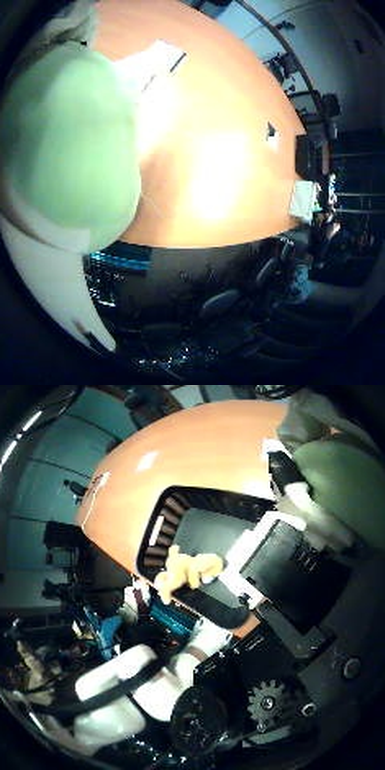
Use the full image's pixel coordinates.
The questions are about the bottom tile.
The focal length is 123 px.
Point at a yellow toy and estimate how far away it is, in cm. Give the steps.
Pixel: (186, 571)
Opposite edges: (152, 584), (206, 554)
Apparent size = sqrt((206 - 152)**2 + (584 - 554)**2) = 62 px
Actual size ~ 16.9 cm
Distance from the camera = focal length * actual size / apparent size = 123 * 16.9 / 62 = 33.5 cm
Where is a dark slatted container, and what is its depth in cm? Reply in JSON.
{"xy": [198, 531], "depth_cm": 43.3}
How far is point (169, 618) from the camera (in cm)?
54.3
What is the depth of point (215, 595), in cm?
39.3
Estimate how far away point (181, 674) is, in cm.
23.7
